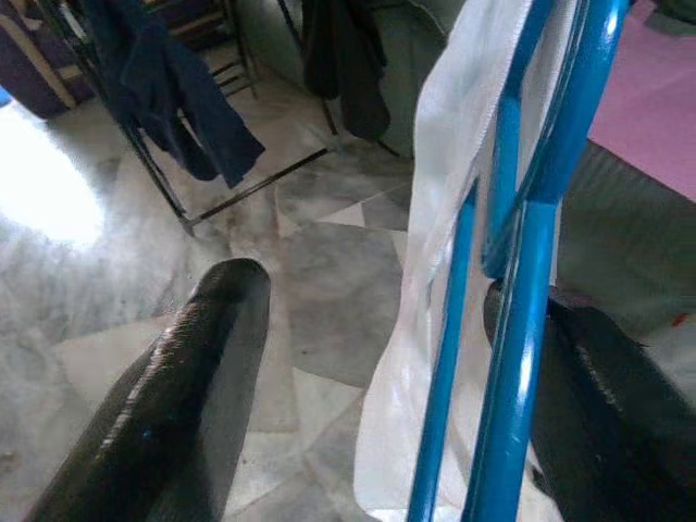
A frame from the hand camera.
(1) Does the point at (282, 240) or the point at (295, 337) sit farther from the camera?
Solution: As for the point at (282, 240) and the point at (295, 337), the farther away is the point at (282, 240).
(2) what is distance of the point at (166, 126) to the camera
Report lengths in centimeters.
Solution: The estimated depth of the point at (166, 126) from the camera is 79.1 cm.
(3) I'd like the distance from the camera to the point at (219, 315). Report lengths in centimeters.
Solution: Relative to the camera, the point at (219, 315) sits at a depth of 7.3 cm.
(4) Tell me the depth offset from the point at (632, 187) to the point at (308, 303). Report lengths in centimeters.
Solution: The distance from the camera to the point at (308, 303) minus the distance to the point at (632, 187) comes out to 44.8 cm.
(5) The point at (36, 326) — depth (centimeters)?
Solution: The photo places the point at (36, 326) at a depth of 119.5 cm.
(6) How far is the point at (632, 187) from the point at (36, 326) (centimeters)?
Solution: The point at (632, 187) and the point at (36, 326) sit about 140.5 cm from each other.
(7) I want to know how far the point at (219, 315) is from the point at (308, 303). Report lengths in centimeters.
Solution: The distance separating the point at (219, 315) and the point at (308, 303) is roughly 102.0 cm.
